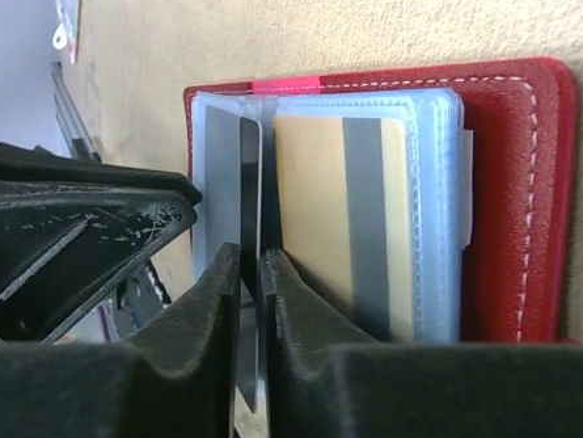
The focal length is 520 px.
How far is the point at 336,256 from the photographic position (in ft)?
0.369

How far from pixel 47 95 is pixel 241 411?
0.578m

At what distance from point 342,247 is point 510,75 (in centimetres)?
4.8

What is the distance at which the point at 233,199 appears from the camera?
15.6 centimetres

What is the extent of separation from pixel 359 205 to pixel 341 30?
0.042 m

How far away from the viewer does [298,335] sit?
3.24 inches

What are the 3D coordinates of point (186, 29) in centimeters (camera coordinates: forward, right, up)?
(20.1, -4.2, 7.6)

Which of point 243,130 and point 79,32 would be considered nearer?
point 243,130

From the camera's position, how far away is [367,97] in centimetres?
9.4

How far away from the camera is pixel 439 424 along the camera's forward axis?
0.107 feet

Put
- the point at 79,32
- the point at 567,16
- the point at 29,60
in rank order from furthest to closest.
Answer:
1. the point at 29,60
2. the point at 79,32
3. the point at 567,16

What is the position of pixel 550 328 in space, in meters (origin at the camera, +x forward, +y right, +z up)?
(0.079, 0.038, -0.016)

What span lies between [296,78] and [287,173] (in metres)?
0.026

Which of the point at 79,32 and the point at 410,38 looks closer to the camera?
the point at 410,38

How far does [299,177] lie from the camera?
0.400 feet

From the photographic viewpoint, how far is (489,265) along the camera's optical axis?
3.34 inches

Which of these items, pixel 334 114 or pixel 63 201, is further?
pixel 63 201

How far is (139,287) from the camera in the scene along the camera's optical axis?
0.346 meters

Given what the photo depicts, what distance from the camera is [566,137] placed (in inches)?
2.81

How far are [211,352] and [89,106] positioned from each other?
17.04 inches

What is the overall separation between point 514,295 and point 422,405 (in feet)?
0.182

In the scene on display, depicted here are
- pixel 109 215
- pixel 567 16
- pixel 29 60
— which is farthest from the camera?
pixel 29 60

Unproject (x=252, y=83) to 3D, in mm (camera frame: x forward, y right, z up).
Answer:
(156, -12, 42)
